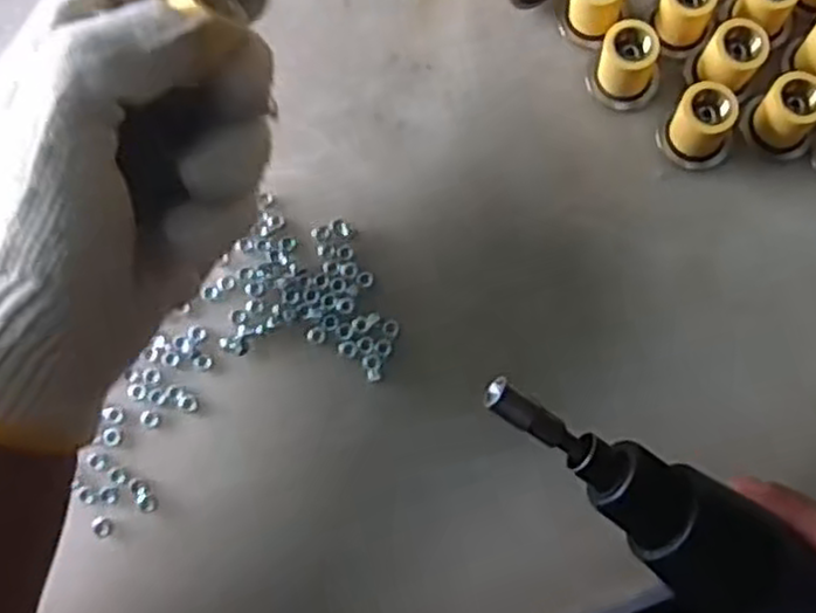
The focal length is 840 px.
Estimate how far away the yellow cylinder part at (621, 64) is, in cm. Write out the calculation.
Opposite edges: (627, 18), (627, 109)
Actual size ~ 3.8 cm
Size in pixels = 109 - 18 = 91 px
Depth = focal length * actual size / size in pixels = 840 * 3.8 / 91 = 35.1 cm
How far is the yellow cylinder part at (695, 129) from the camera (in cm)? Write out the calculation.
Opposite edges: (722, 84), (683, 166)
Actual size ~ 3.6 cm
Size in pixels = sqrt((722 - 683)**2 + (166 - 84)**2) = 91 px
Depth = focal length * actual size / size in pixels = 840 * 3.6 / 91 = 33.2 cm
